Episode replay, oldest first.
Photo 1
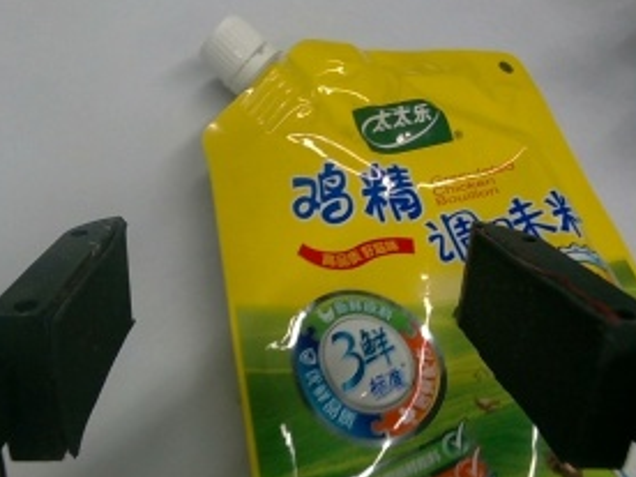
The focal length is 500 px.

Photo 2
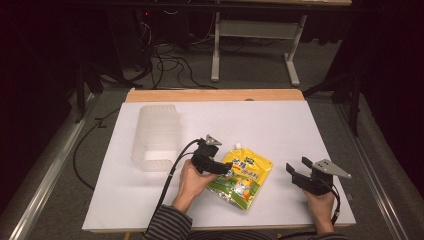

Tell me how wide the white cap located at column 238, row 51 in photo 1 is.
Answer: About 2.0cm
